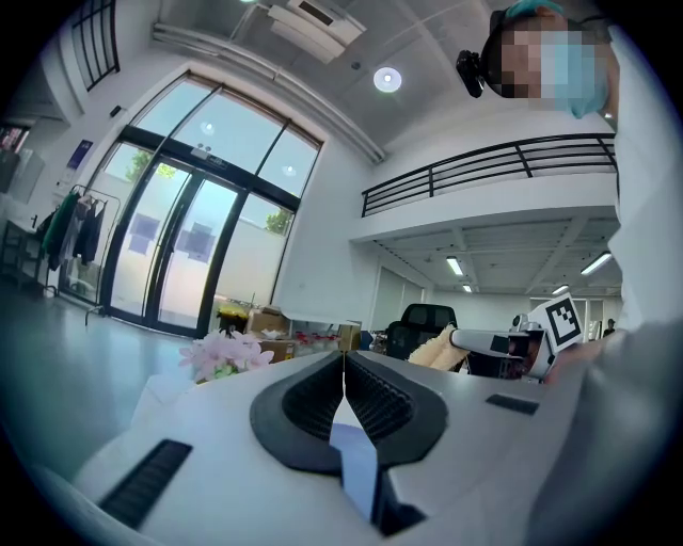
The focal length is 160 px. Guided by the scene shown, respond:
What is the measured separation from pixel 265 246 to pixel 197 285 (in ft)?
3.78

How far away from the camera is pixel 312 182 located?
106.10 inches

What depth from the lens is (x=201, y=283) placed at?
5.915 feet

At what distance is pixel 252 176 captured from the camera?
2.20m

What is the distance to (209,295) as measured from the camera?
1865mm

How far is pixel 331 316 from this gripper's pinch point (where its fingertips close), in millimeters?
2869

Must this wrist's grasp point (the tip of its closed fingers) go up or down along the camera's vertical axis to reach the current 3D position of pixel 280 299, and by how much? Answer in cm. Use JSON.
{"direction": "down", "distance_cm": 36.1}

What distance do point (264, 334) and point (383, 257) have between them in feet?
10.17

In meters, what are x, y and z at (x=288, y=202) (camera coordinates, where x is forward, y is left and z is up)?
(2.634, 0.937, 1.230)

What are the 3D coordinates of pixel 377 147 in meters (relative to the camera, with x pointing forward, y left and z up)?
(3.180, -0.828, 2.912)

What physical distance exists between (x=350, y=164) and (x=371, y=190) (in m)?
0.82

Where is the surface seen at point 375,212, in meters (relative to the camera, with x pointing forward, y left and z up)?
(3.170, -0.685, 1.218)

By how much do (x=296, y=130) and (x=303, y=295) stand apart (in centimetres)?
338.6

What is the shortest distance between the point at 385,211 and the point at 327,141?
6.988 feet

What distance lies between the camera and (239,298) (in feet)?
7.08

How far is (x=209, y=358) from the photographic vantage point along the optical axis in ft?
0.73

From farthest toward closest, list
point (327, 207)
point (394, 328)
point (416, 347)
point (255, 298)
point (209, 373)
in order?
point (327, 207) > point (255, 298) > point (394, 328) > point (416, 347) > point (209, 373)

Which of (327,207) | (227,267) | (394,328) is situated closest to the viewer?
(394,328)

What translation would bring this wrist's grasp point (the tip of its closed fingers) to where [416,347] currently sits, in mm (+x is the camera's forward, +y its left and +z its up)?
(784, -456, -417)

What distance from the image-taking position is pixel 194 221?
5.668ft

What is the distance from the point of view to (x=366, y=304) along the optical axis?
3462 millimetres

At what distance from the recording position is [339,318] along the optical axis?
9.820 ft

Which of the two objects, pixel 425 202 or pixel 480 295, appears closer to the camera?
pixel 425 202

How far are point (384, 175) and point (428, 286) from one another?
4130 mm

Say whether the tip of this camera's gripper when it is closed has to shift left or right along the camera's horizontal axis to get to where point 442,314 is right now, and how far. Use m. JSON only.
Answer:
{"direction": "right", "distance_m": 0.610}

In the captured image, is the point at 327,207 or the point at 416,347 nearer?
the point at 416,347
